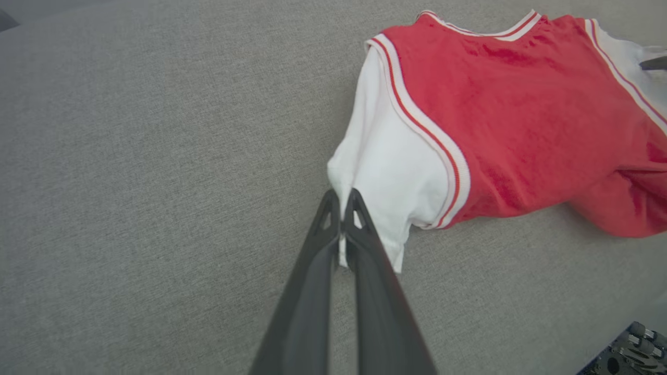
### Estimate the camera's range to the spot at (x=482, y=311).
17.7 cm

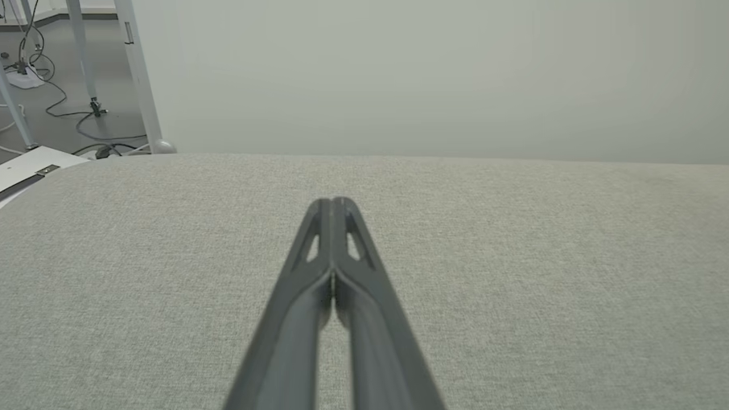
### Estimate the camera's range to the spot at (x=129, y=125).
114.6 cm

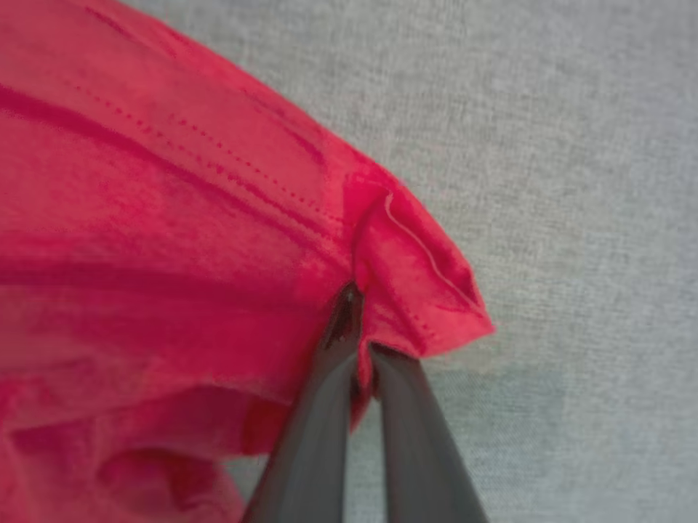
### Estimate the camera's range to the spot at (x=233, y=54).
7.3 cm

